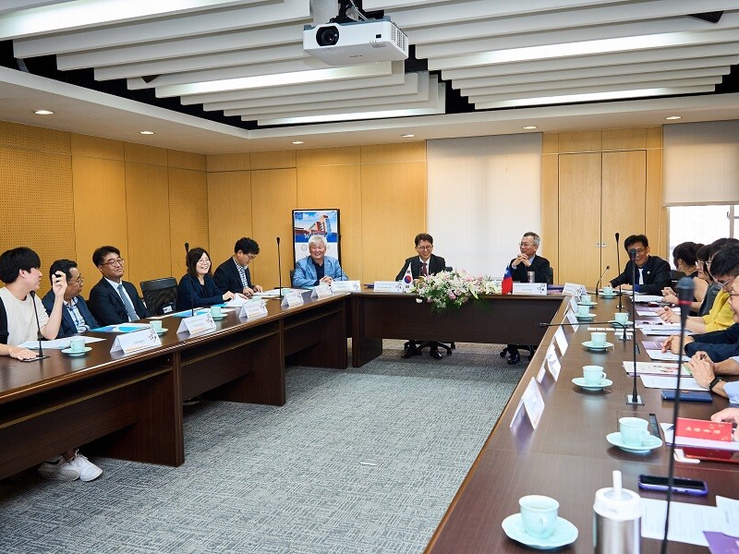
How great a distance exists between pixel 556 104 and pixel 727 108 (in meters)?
1.70

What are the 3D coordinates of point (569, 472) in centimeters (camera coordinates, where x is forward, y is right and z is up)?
(170, 53, -52)

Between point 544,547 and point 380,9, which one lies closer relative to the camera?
point 544,547

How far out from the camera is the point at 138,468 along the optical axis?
12.0ft

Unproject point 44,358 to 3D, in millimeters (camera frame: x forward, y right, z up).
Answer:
(3160, -1623, -409)

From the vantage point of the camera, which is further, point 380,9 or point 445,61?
point 445,61

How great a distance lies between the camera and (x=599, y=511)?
1135 millimetres

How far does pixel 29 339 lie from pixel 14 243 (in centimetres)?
339

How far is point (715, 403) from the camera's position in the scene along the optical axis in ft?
7.55

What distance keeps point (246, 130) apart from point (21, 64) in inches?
132

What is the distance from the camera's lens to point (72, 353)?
3218mm

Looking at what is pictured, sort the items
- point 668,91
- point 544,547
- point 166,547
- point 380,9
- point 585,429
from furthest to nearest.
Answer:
point 668,91, point 380,9, point 166,547, point 585,429, point 544,547

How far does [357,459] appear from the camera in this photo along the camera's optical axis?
378 centimetres

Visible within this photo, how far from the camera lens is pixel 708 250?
4169 millimetres

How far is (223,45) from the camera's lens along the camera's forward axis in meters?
4.50

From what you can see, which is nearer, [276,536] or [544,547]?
[544,547]

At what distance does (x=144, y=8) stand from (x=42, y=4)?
1.83 feet

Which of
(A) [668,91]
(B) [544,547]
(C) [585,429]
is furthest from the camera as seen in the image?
(A) [668,91]

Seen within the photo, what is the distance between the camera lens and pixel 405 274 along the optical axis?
22.8 ft

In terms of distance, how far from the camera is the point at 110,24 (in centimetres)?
406

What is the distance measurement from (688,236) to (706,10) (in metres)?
4.59

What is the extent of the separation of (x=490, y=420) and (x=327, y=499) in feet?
5.53

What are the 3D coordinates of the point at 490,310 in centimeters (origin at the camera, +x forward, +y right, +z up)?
(597, 113, -31)
